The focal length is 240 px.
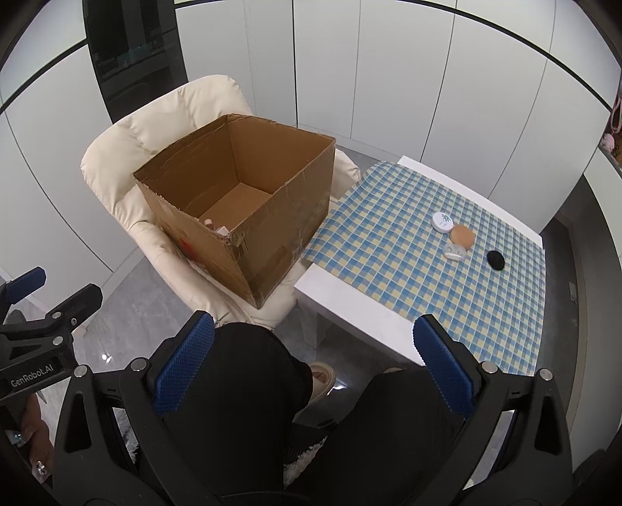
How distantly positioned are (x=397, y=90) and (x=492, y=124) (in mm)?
533

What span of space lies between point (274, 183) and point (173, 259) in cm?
31.5

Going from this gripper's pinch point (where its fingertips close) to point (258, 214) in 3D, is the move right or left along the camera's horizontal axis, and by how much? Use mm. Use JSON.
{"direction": "left", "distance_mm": 70}

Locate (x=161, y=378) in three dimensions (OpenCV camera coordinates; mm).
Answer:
(-51, 45, 60)

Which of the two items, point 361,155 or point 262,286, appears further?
point 361,155

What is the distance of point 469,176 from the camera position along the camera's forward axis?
1107 millimetres

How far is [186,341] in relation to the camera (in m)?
0.08

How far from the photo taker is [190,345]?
8.4cm

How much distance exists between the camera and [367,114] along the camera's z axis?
123.6 centimetres

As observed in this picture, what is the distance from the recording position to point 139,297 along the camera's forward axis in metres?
0.88

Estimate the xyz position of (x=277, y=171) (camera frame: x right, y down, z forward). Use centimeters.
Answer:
(-8.3, -17.7, 54.5)

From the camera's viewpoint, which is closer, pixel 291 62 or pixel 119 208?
pixel 119 208

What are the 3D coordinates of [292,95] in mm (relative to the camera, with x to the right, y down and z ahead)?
(-134, -999, 1364)

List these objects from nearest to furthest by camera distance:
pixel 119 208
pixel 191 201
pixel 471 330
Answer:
pixel 471 330, pixel 119 208, pixel 191 201

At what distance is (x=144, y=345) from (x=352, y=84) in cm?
166.6

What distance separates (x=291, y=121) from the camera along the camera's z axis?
1.52 meters

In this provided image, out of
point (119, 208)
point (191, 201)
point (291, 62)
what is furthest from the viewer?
point (291, 62)

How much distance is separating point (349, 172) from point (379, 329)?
0.37 m

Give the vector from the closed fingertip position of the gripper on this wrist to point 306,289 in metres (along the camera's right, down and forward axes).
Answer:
(-0.011, 0.042, 0.298)

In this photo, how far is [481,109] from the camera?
806 millimetres

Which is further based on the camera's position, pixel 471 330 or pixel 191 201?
pixel 191 201

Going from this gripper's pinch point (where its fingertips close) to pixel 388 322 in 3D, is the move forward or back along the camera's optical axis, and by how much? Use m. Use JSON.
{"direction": "forward", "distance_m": 0.259}

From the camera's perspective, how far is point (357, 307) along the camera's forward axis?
0.41 meters

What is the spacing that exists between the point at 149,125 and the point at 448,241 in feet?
2.60

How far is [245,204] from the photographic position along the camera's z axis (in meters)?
0.60

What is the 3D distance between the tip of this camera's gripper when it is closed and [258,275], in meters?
0.27

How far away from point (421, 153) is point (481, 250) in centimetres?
94.2
